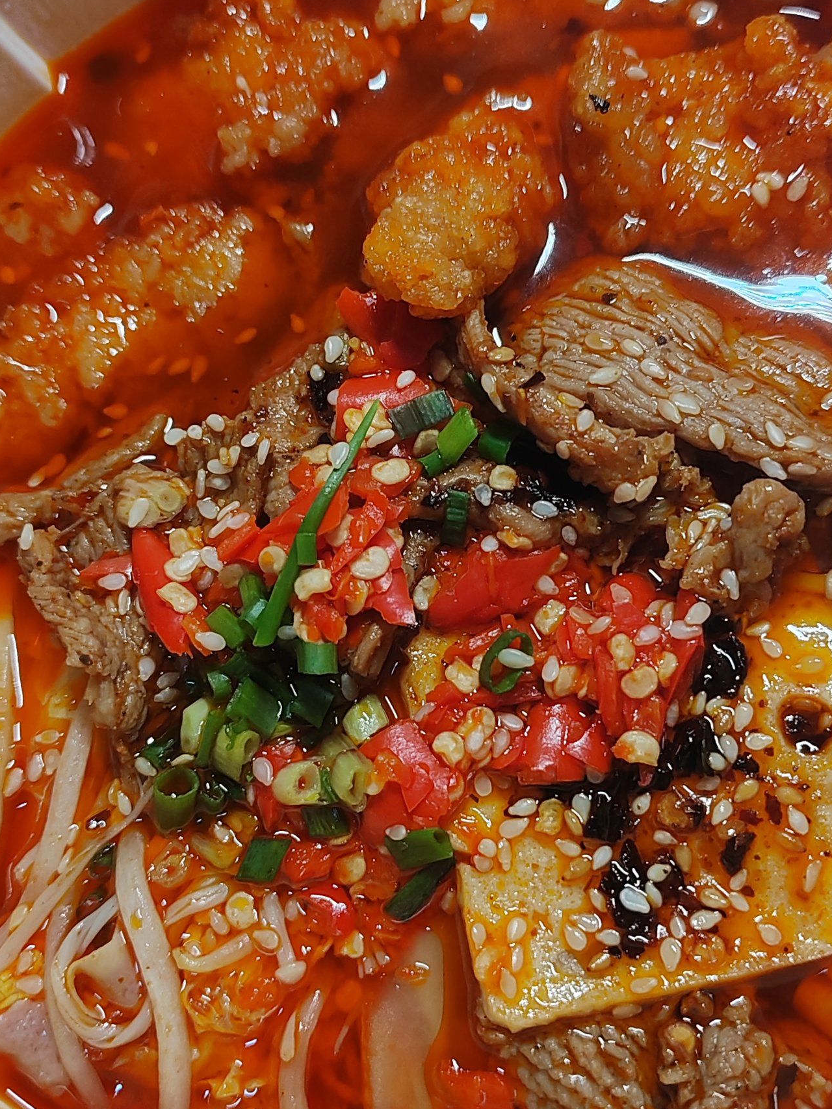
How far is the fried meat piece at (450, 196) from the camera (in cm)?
17.9
